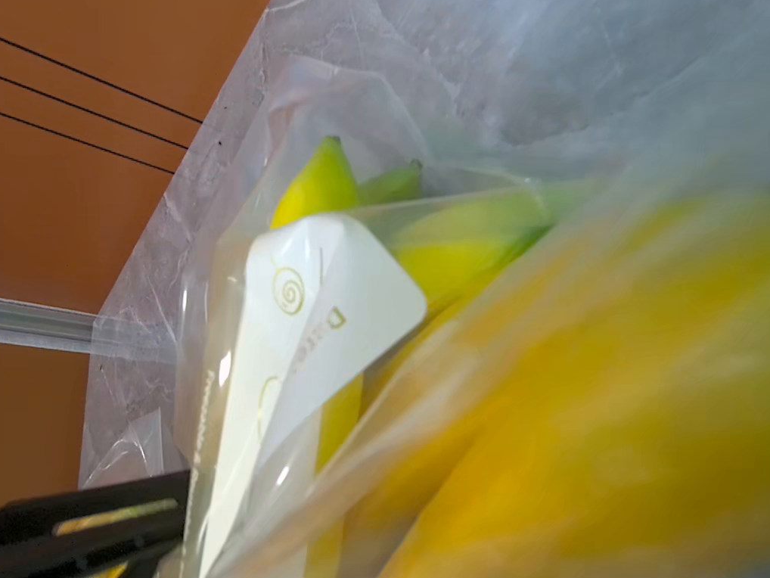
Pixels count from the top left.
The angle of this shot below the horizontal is 38 deg.
